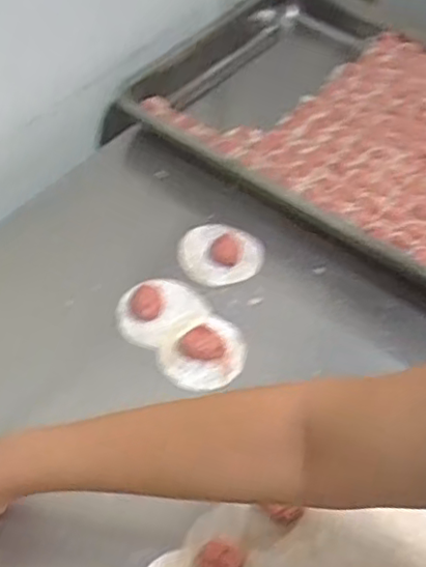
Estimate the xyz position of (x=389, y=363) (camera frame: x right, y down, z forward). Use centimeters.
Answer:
(17.1, 7.8, 64.0)

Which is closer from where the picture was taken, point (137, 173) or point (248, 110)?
point (137, 173)

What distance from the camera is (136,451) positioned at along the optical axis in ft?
1.314

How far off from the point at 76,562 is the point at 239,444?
0.284m

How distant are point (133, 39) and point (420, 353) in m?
0.737

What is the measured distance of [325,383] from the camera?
0.356 meters

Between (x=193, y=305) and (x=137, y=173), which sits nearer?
(x=193, y=305)

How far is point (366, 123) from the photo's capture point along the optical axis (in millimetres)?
825

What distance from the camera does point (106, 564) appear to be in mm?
560

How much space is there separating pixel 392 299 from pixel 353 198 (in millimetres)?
124

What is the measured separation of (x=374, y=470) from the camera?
314 mm

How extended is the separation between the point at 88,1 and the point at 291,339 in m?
0.648

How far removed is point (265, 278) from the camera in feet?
2.281

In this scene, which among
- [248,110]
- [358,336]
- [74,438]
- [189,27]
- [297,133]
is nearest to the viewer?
[74,438]

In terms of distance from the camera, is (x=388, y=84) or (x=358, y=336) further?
(x=388, y=84)

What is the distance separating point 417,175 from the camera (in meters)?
0.764

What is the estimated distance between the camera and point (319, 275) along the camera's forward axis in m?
0.707

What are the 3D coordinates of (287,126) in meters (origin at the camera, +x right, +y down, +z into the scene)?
(0.088, -0.182, 0.806)

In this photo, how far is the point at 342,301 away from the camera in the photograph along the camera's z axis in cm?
68.5

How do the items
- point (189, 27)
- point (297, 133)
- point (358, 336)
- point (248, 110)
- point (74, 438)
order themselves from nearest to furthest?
point (74, 438), point (358, 336), point (297, 133), point (248, 110), point (189, 27)

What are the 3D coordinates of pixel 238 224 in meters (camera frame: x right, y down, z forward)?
(0.029, -0.064, 0.751)

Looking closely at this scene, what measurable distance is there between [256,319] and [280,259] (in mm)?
88

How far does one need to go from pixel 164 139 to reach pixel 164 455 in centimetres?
47.3
